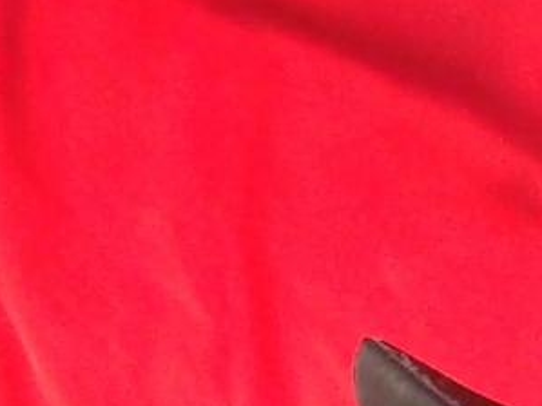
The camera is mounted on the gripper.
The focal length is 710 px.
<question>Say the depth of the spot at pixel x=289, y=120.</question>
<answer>Maybe 25.1 centimetres.</answer>
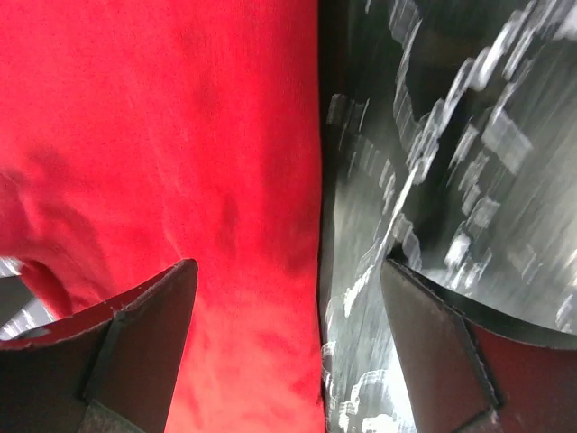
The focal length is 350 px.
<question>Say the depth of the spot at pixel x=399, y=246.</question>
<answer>Maybe 14.3 centimetres.</answer>
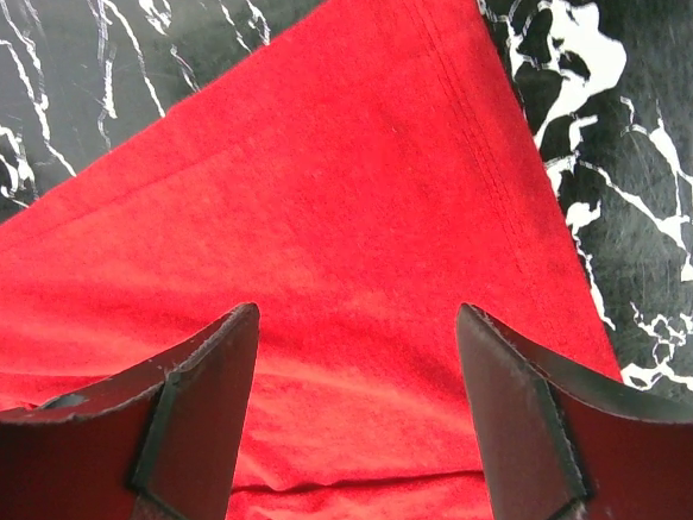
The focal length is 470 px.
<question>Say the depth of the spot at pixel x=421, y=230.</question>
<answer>Maybe 21.0 centimetres.</answer>
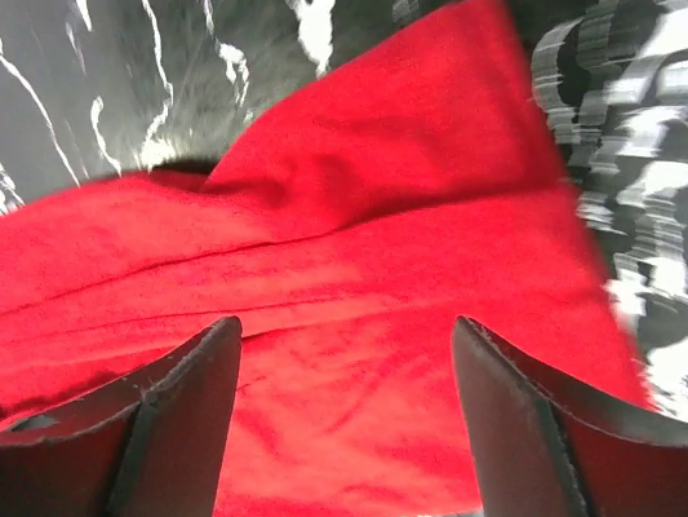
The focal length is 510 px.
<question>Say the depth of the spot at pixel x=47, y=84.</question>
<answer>Maybe 22.3 centimetres.</answer>
